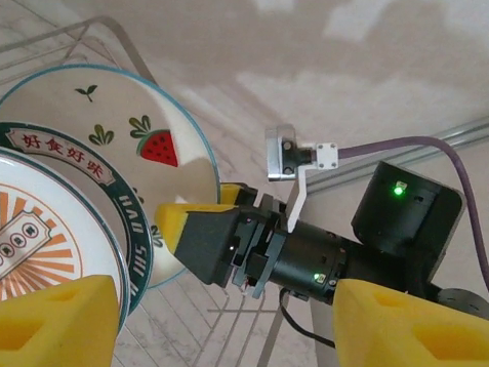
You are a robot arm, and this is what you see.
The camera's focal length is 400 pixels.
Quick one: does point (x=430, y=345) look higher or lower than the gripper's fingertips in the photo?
lower
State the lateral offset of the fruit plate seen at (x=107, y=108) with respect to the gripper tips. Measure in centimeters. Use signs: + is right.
-9.7
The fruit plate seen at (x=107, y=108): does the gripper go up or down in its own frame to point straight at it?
down
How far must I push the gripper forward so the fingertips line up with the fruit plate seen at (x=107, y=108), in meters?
0.232
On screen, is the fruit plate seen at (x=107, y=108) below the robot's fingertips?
no
